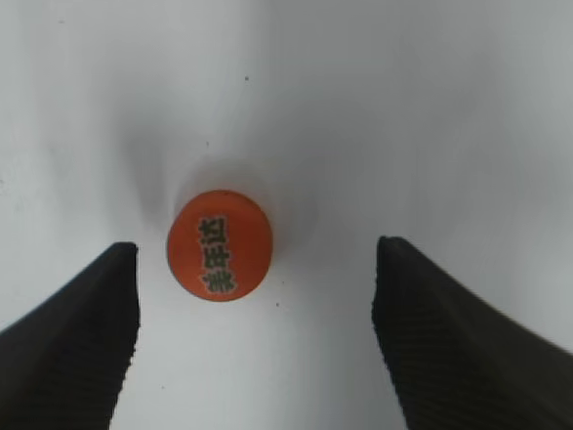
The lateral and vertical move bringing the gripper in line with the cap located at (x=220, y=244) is 0.4 in to the left and 0.3 in up.
